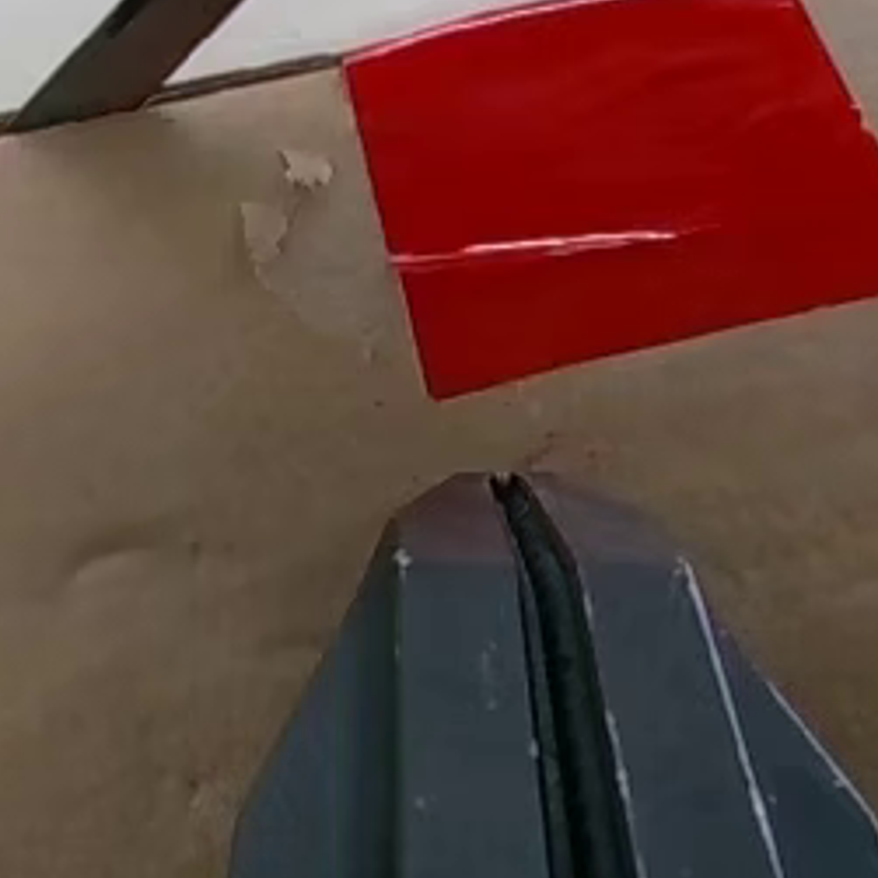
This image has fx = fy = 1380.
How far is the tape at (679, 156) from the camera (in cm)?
12.6
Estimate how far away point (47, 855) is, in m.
0.09
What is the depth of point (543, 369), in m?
0.11
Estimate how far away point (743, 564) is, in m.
0.10
